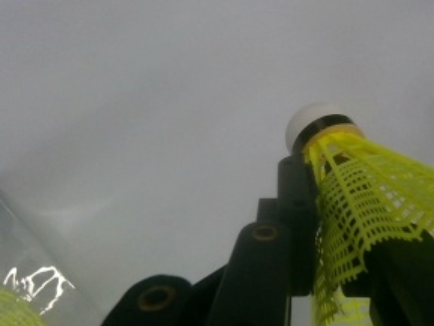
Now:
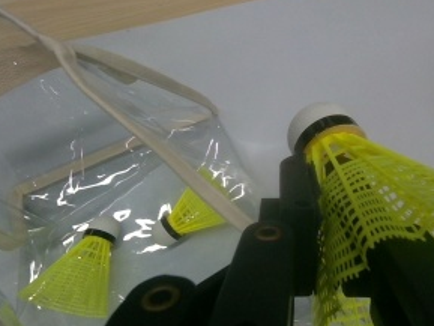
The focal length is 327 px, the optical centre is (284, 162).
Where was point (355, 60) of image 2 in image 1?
[215, 47]
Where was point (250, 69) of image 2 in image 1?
[46, 94]
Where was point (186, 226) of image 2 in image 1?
out of view
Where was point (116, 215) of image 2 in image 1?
out of view
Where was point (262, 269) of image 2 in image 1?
on the gripper
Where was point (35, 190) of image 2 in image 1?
out of view
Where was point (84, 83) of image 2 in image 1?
out of view
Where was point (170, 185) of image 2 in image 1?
out of view
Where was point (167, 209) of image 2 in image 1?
out of view
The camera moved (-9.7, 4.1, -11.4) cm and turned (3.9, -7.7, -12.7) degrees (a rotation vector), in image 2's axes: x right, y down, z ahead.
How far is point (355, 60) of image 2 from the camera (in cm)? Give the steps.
Same point in image 1: (215, 47)
Lens distortion: small
With the camera's turn undone = (215, 47) rotated by (-3.9, 7.7, 12.7) degrees = (284, 66)
Shift in x = 284 - 355 = -71 px
Pixels from centre = 284 - 284 = 0 px
Depth = (focal length * move right - pixels from centre * move ahead) / shift = (327 * (-9.7) - 0 * (-11.4)) / (-71) = (-3171.9 - 0) / (-71) = -3171.9 / (-71) = 44.7 cm
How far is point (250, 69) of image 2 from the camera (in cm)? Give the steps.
Same point in image 1: (46, 94)
Lens distortion: small
With the camera's turn undone = (46, 94) rotated by (-3.9, 7.7, 12.7) degrees = (126, 80)
Shift in x = 126 - 250 = -124 px
Pixels from centre = 126 - 284 = -158 px
Depth = (focal length * move right - pixels from centre * move ahead) / shift = (327 * (-9.7) - (-158) * (-11.4)) / (-124) = (-3171.9 - 1801.2) / (-124) = -4973.1 / (-124) = 40.1 cm
